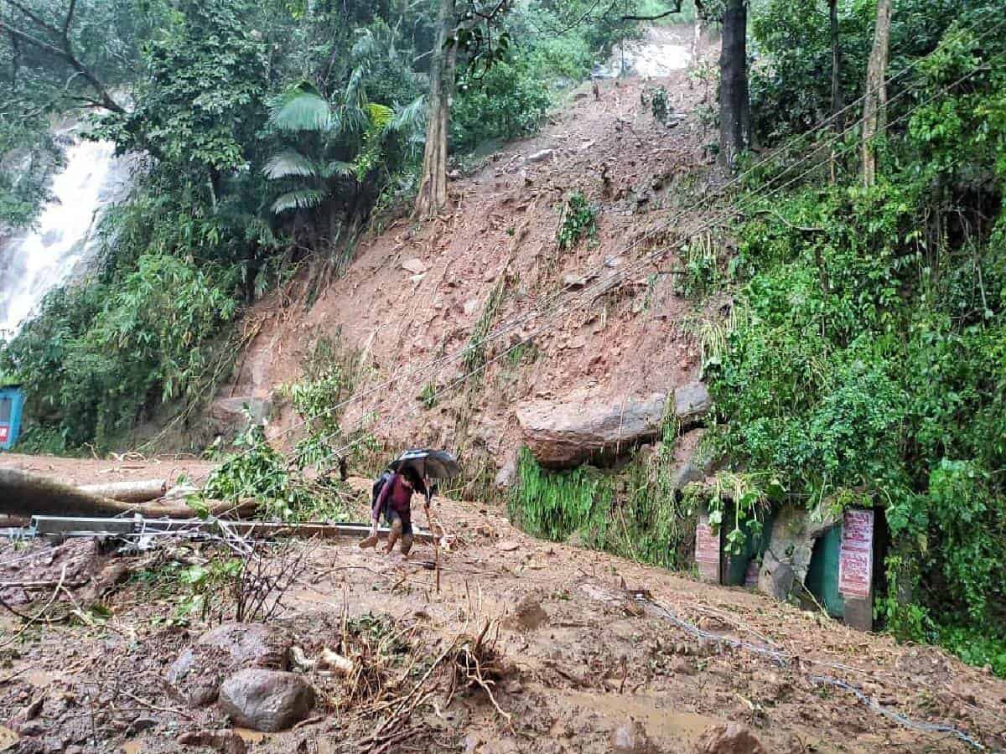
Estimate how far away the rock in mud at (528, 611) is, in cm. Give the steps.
Edge pixels: (529, 595), (529, 630)
Real span ≈ 26.3 cm
Span in pixels = 630 − 595 = 35 px
Focal length ≈ 730 px
Distance = focal length × real span / span in pixels = 730 × 26.3 / 35 = 548.5 cm
